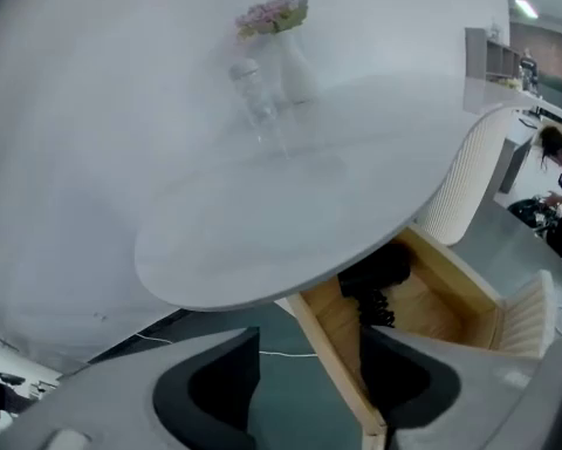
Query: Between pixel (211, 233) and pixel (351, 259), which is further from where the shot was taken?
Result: Pixel (211, 233).
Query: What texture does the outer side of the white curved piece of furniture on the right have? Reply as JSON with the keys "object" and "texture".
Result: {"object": "white curved furniture", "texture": "ribbed"}
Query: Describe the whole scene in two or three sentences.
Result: A glossy white surface with a rounded edge holds a white vase of pink flowers and a clear bottle-like object. Below it is an open wooden drawer with a black object inside, above a grey-green floor. Dark gripper fingers reach in from the bottom of the view, and part of a room with other items can be seen at the upper right.
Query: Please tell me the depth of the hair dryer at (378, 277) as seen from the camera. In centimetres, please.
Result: 23.9 cm.
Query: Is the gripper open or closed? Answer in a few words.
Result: It is open.
